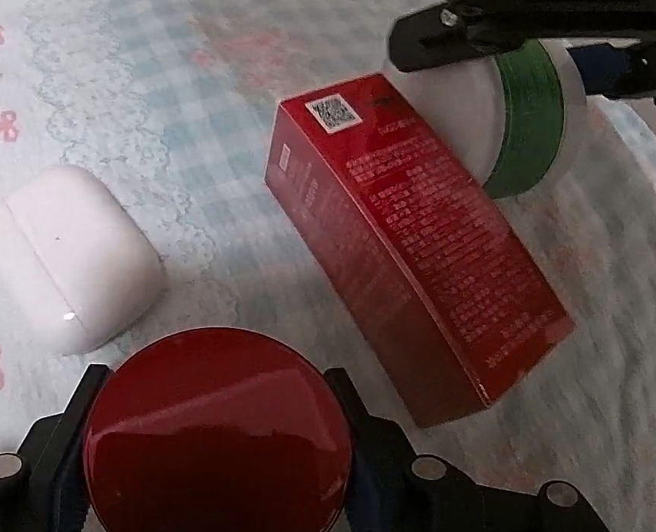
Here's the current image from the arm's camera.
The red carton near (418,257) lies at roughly 11 cm from the camera.
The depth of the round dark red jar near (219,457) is 7 cm.
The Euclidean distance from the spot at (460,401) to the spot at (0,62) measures 20 cm.
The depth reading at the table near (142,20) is 17 cm.
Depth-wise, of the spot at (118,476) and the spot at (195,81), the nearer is the spot at (118,476).
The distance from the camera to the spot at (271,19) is 19 cm.
